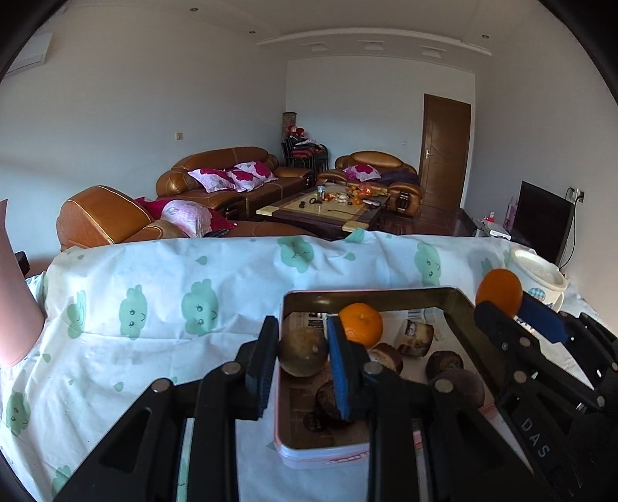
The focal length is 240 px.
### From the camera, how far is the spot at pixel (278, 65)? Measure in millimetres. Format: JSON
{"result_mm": 3273}

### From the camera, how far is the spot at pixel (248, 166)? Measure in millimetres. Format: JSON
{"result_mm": 2795}

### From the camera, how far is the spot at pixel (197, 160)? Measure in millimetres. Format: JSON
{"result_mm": 2335}

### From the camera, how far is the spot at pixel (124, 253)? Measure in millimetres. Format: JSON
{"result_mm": 246}

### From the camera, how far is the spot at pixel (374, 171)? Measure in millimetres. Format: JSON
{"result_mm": 3244}

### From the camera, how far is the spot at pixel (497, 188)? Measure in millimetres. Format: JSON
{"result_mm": 2200}

